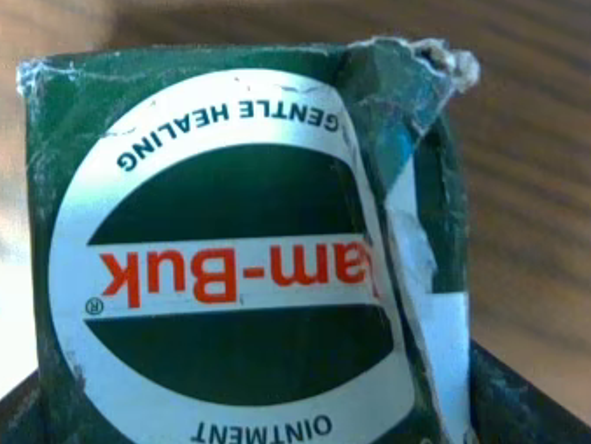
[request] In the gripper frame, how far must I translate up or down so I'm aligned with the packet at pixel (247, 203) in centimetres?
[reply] Shift 3.9 cm up to line up.
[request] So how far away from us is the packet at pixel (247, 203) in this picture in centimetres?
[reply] Roughly 7.2 cm from the viewpoint.
